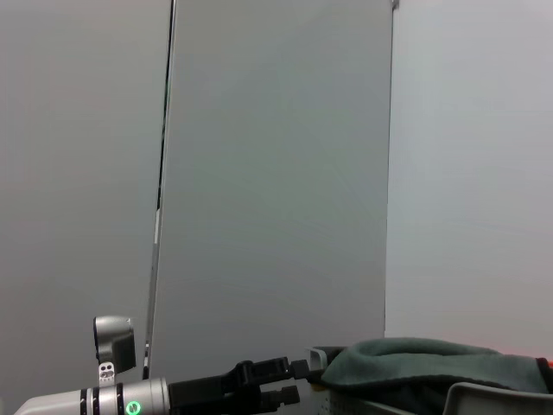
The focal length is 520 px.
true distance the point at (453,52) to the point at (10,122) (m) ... 0.619
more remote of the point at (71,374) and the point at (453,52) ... point at (453,52)
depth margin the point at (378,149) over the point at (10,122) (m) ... 0.198
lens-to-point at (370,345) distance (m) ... 0.584
